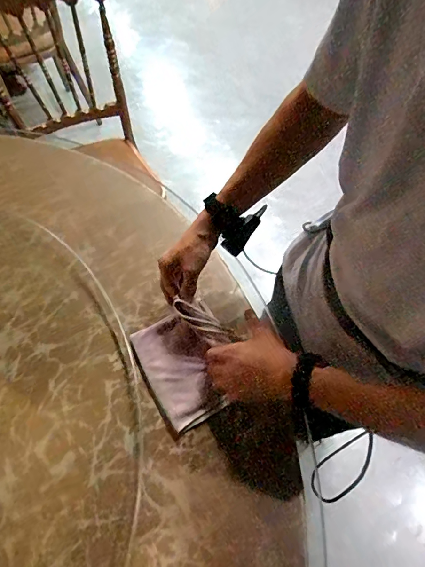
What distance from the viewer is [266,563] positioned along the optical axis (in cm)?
49.4

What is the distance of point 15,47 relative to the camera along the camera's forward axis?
5.976 ft

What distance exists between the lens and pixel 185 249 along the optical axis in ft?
1.83

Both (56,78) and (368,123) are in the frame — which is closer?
(368,123)

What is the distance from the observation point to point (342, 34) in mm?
368

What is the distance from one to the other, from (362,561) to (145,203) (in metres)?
1.27

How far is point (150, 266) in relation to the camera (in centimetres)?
72.5

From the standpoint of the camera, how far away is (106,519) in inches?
20.41

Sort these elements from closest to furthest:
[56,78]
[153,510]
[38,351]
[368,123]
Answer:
[368,123]
[153,510]
[38,351]
[56,78]

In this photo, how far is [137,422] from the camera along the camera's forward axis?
0.58 m

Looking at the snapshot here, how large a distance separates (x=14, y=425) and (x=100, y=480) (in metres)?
0.17

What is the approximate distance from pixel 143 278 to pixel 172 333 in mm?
152

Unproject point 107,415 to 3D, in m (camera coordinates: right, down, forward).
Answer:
(-0.164, 0.207, 0.583)

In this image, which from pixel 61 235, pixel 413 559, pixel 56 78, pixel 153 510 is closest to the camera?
pixel 153 510

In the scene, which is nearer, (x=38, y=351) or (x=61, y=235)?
(x=38, y=351)

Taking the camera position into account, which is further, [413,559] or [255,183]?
[413,559]

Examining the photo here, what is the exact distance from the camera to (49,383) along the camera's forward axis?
2.002 ft

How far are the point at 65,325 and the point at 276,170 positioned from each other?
17.53 inches

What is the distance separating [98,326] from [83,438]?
185 mm

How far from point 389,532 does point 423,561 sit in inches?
4.27

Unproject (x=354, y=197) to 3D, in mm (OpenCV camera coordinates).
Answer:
(158, -96, 413)

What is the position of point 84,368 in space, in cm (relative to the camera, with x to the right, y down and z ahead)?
(-21.3, 14.2, 62.0)

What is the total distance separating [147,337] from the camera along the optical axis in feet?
2.05
